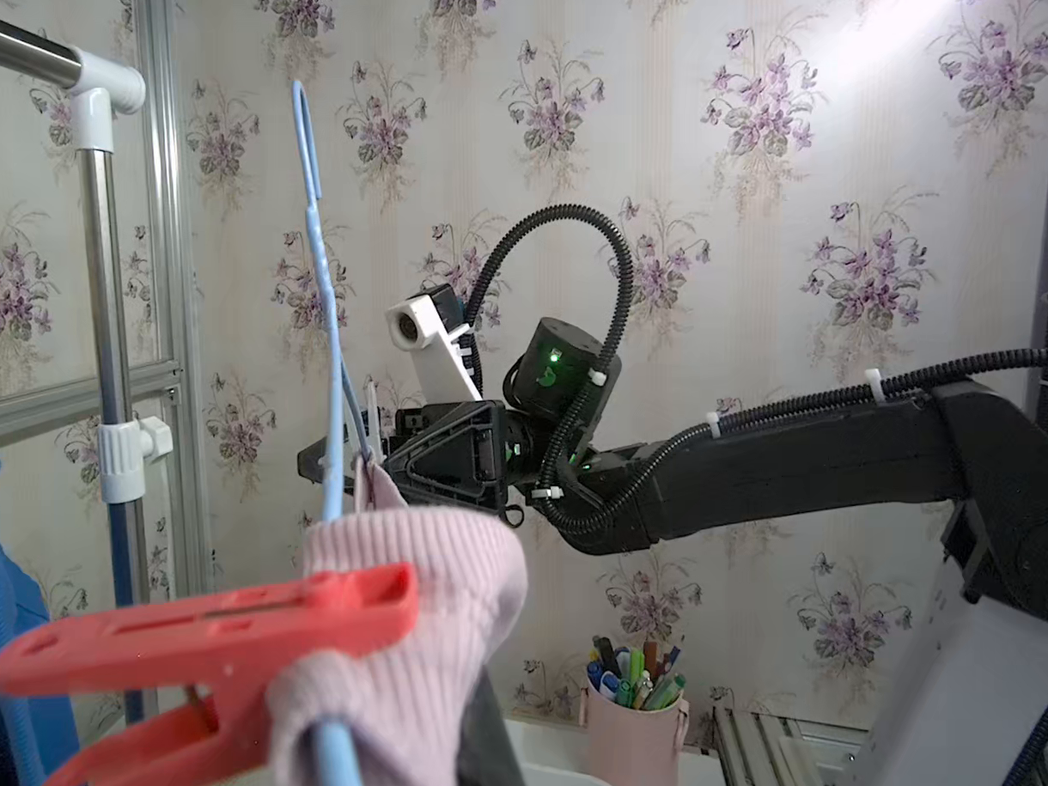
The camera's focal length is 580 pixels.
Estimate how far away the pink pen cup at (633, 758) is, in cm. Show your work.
Actual size ≈ 8.6 cm
Opposite edges: (588, 754), (678, 763)
Size in pixels = √((678 − 588)² + (763 − 754)²) = 90 px
Distance = focal length × actual size ÷ size in pixels = 580 × 8.6 ÷ 90 = 55.4 cm
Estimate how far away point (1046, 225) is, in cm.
57.6
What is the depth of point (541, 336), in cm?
41.9
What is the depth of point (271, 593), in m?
0.082
